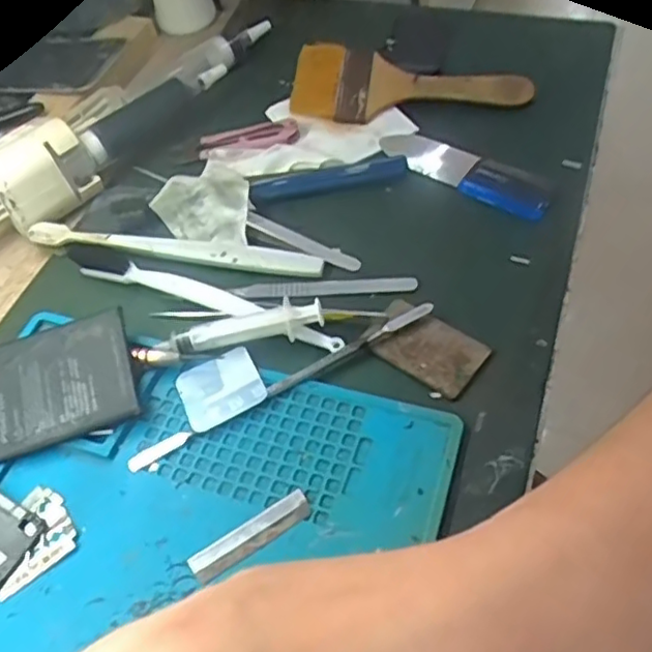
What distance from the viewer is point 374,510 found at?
30.4 cm

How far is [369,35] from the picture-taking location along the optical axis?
51.9 cm

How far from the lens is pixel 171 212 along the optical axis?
40.7 centimetres

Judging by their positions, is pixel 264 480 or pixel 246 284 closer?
pixel 264 480

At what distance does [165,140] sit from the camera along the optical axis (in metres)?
0.47

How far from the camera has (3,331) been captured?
1.282 ft

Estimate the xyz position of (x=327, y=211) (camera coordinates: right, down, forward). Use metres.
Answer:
(0.001, -0.076, 0.444)

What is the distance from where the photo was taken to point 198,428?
0.33m

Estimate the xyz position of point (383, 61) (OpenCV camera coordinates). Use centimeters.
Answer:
(4.2, -19.3, 49.0)

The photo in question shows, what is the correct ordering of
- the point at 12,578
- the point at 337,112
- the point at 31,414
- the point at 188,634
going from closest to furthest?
the point at 188,634 → the point at 12,578 → the point at 31,414 → the point at 337,112

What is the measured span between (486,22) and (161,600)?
434 mm

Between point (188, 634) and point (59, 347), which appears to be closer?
point (188, 634)

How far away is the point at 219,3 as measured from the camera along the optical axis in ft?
1.93

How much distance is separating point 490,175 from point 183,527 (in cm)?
28.0

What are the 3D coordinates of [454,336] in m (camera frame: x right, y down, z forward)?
(0.068, 0.006, 0.352)

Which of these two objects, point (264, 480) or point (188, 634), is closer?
point (188, 634)

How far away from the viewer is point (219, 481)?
318mm

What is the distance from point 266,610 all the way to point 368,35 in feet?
1.56

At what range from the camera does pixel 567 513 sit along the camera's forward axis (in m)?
0.15

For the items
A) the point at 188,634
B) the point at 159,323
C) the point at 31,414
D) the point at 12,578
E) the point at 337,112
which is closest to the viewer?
the point at 188,634

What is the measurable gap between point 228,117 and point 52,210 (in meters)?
0.16

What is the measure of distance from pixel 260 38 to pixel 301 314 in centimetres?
29.9

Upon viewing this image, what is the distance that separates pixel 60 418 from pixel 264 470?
0.346 ft
